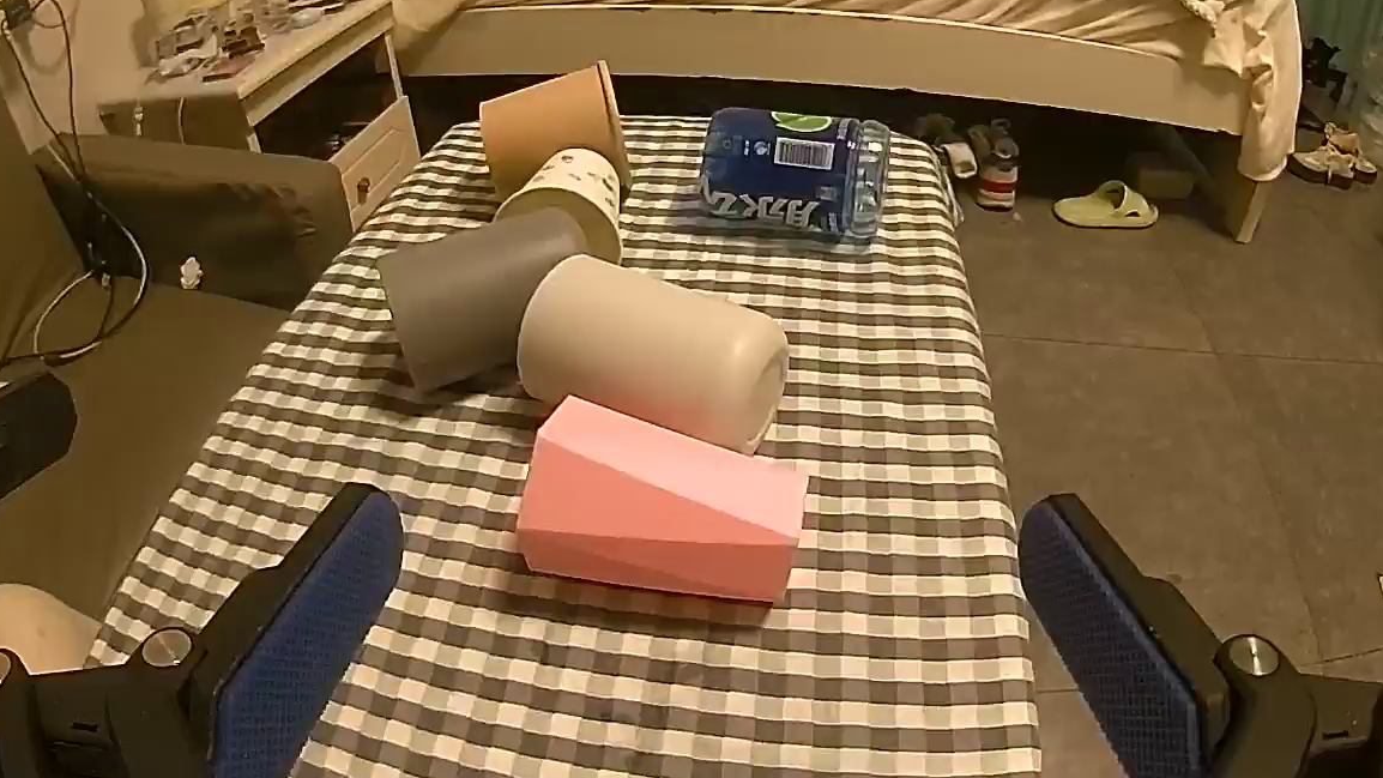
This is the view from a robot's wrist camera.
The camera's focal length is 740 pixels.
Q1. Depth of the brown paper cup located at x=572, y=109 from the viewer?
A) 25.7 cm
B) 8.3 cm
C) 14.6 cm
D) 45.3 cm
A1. D

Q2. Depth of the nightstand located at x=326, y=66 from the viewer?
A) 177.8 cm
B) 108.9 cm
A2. B

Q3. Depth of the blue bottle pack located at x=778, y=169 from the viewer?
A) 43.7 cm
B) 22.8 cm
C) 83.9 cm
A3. A

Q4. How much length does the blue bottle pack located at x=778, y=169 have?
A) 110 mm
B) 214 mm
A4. A

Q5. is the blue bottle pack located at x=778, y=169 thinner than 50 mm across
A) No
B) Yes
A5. A

